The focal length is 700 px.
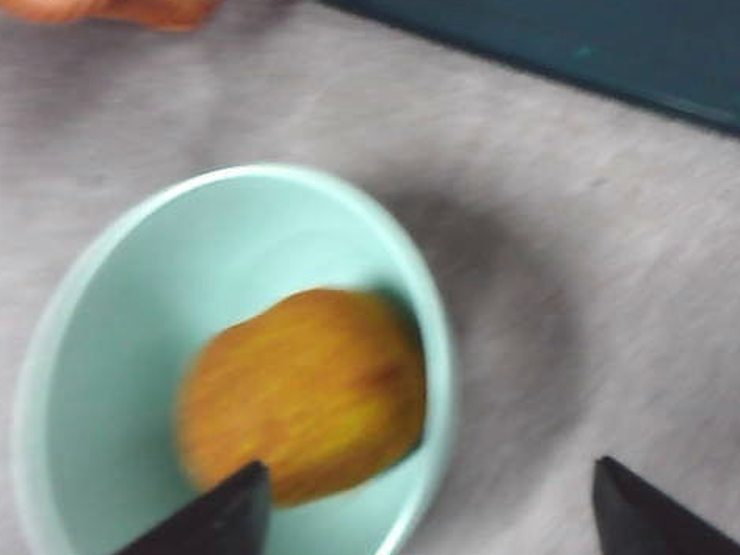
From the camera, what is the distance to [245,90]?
0.900 feet

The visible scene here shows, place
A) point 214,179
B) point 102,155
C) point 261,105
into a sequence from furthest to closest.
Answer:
1. point 102,155
2. point 261,105
3. point 214,179

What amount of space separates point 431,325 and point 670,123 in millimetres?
97

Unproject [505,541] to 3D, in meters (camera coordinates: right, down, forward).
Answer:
(0.038, 0.074, 0.193)

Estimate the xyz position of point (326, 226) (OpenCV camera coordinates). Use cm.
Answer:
(-1.2, -1.5, 20.6)

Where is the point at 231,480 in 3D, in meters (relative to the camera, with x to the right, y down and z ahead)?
(-0.022, 0.032, 0.113)

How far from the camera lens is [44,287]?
29.0cm

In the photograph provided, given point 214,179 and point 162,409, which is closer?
point 214,179

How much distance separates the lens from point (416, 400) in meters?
0.186

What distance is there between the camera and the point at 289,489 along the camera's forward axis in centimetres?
18.1

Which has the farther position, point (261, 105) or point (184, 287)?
point (261, 105)

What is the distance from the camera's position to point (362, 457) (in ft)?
0.591

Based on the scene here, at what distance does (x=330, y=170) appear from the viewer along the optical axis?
0.250 meters

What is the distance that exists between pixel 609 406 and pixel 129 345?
144 millimetres

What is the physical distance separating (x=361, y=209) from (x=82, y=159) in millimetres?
164

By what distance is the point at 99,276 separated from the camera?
0.696 ft

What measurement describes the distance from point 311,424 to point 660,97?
13.6 cm

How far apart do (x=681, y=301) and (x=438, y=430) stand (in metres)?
0.079

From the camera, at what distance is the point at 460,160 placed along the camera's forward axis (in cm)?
23.0

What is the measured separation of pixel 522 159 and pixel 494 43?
0.132 feet

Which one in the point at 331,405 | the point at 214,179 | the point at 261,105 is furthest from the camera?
the point at 261,105

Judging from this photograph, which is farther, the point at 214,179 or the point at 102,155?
the point at 102,155

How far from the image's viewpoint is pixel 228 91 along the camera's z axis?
0.277 meters
